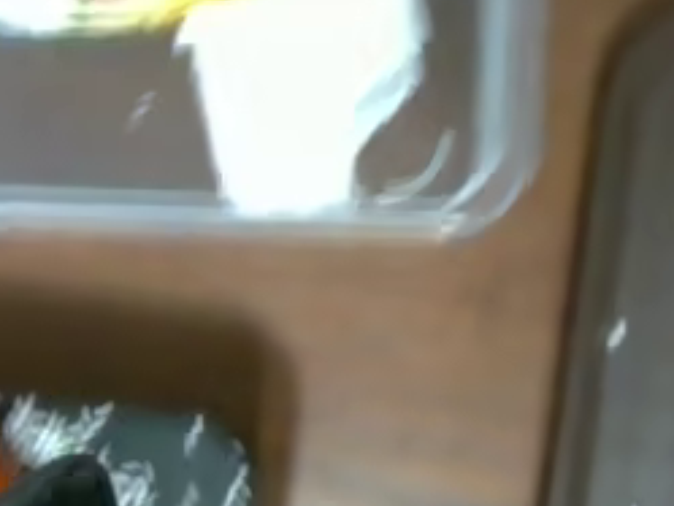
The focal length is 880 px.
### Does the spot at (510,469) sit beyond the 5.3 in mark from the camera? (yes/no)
Yes.

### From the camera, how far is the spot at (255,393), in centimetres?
Roughly 29.7 cm.

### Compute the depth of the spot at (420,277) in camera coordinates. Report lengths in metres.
About 0.291 m from the camera.

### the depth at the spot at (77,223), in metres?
The depth is 0.305 m.

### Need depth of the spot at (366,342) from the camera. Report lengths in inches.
It's 11.5 in away.

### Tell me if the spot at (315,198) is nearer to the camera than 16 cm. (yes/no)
No.

